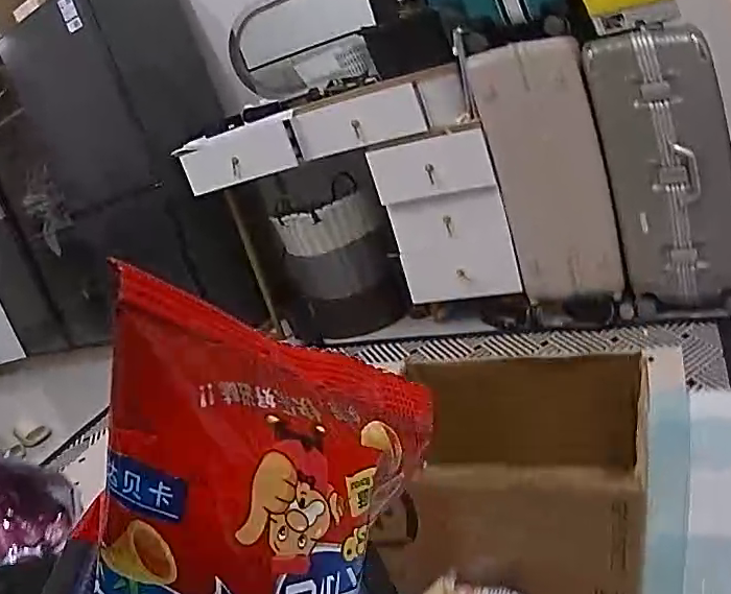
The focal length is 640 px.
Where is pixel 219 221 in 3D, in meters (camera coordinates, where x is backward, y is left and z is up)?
(-2.516, 0.571, 0.307)

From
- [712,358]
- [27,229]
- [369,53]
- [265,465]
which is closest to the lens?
[265,465]

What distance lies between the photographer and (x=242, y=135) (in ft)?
7.156

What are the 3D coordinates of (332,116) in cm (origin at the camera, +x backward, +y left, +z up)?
(-206.0, 8.8, 59.4)

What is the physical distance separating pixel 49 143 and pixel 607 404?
2.664 m

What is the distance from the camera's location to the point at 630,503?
0.369 m

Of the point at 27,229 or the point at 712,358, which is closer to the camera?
the point at 712,358

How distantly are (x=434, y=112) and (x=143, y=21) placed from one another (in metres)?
1.288

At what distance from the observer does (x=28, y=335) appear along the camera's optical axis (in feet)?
10.405

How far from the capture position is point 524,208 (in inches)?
76.67

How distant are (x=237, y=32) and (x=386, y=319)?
1.345 meters

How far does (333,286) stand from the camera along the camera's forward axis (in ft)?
7.667

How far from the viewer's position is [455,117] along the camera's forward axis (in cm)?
194.6

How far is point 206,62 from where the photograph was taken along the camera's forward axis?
2625mm

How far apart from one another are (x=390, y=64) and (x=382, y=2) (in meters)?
0.208

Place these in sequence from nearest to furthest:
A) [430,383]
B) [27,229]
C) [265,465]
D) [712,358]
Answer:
[265,465] → [430,383] → [712,358] → [27,229]

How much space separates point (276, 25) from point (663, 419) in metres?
2.327

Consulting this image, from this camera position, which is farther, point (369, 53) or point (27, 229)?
point (27, 229)

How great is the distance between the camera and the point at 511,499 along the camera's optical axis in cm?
40.5

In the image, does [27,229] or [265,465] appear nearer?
[265,465]

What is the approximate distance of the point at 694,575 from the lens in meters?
0.406

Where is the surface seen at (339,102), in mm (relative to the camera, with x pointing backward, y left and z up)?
(-2036, 62, 634)

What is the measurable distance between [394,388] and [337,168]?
2253mm
